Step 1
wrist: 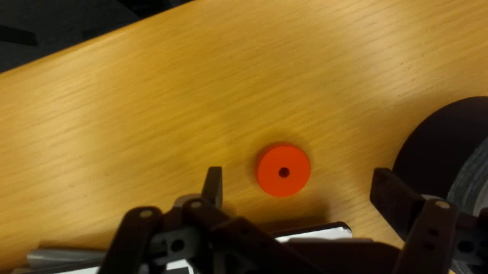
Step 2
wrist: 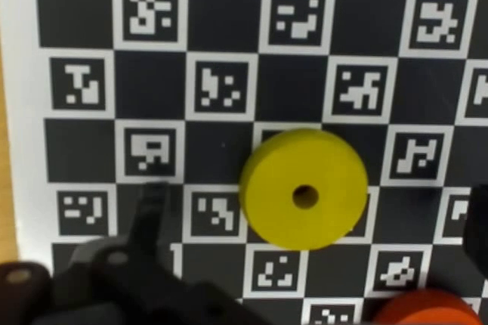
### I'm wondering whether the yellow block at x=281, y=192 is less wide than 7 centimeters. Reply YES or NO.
YES

